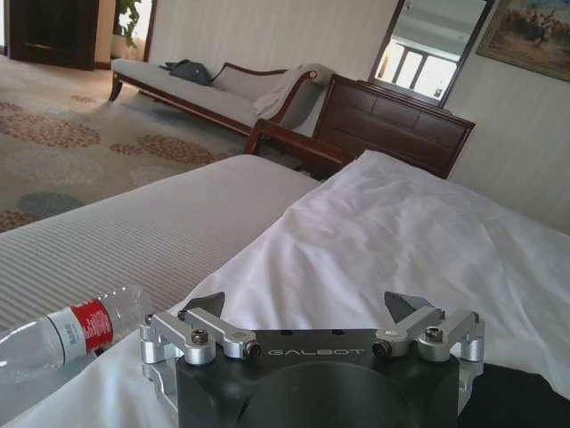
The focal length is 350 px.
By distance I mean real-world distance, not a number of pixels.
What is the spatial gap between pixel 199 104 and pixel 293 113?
0.800 m

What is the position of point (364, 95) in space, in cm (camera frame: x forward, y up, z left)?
(283.2, 99.0, -62.4)

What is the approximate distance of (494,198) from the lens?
315.1 centimetres

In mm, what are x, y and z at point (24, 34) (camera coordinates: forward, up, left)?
(3381, 1784, 2546)

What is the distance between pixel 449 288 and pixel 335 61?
310.7cm

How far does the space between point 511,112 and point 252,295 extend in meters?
3.326

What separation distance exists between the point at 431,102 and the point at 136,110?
2.643 meters

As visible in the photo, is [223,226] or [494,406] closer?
[494,406]

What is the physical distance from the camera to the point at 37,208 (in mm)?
1440

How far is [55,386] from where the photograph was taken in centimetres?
37.8

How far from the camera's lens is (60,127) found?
2267 mm

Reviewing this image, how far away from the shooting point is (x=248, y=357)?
12.3 cm

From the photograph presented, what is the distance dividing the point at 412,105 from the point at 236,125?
4.664ft

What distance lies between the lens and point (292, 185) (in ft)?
4.352

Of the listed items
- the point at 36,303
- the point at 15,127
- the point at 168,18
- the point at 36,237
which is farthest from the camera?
the point at 168,18

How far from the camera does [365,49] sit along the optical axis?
122.89 inches

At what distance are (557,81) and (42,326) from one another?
3.598 m

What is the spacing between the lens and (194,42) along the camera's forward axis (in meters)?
3.562

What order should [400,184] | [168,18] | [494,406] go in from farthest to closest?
[168,18] → [400,184] → [494,406]

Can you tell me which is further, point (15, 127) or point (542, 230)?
point (15, 127)

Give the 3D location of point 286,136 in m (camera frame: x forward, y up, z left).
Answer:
(1.553, 0.360, 0.004)

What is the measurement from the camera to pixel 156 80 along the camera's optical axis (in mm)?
3035

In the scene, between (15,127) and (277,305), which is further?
(15,127)
